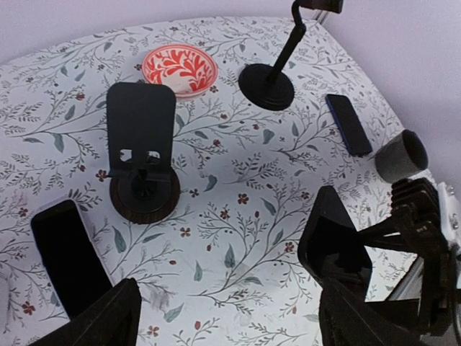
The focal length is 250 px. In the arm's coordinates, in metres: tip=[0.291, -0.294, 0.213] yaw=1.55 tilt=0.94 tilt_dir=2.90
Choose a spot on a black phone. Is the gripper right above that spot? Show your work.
Black phone: pixel (79, 277)
Spot straight below the gripper: (181, 285)
Offset right in the picture ≈ -0.123 m
Offset up in the picture ≈ -0.005 m (as if seen from straight overhead; perspective puts the point's pixel above the landing spot)
Picture right, in the arm's axes = (cos(yaw), sin(yaw)) = (cos(1.55), sin(1.55)) = (0.021, 1.000)
Picture up, in the arm's axes = (-sin(yaw), cos(yaw)) = (-1.000, 0.021)
Move = offset right × picture right + offset up × picture up = -0.123 × (0.021, 1.000) + (-0.005) × (-1.000, 0.021) = (0.002, -0.123) m
New position = tip + move = (0.291, -0.294) + (0.002, -0.123) = (0.293, -0.417) m
Length of the move = √(0.002² + (-0.123)²) = 0.123 m
Lined up (within 0.02 m)? 0.123 ≥ 0.02, so no
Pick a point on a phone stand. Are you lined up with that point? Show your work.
Phone stand: pixel (145, 143)
Spot straight below the gripper: (181, 285)
Offset right in the picture ≈ -0.055 m
Offset up in the picture ≈ 0.133 m
Picture right, in the arm's axes = (cos(yaw), sin(yaw)) = (cos(1.55), sin(1.55)) = (0.021, 1.000)
Picture up, in the arm's axes = (-sin(yaw), cos(yaw)) = (-1.000, 0.021)
Move = offset right × picture right + offset up × picture up = -0.055 × (0.021, 1.000) + 0.133 × (-1.000, 0.021) = (-0.134, -0.052) m
New position = tip + move = (0.291, -0.294) + (-0.134, -0.052) = (0.157, -0.346) m
Length of the move = √((-0.134)² + (-0.052)²) = 0.144 m
Lined up (within 0.02 m)? 0.144 ≥ 0.02, so no
